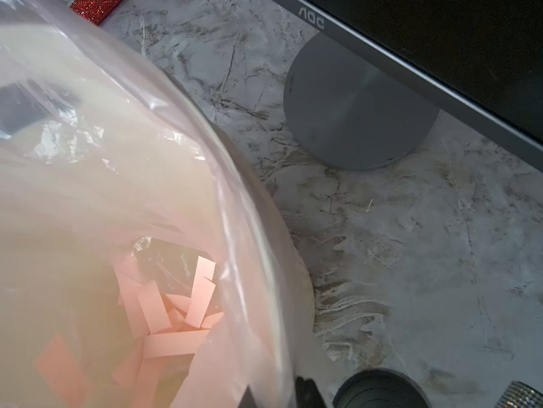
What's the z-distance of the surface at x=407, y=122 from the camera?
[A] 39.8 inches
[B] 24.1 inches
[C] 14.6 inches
[C]

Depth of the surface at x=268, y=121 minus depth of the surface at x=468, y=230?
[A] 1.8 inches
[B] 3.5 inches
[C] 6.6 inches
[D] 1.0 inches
[B]

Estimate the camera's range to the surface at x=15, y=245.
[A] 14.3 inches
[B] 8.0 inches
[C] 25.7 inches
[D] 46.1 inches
[B]

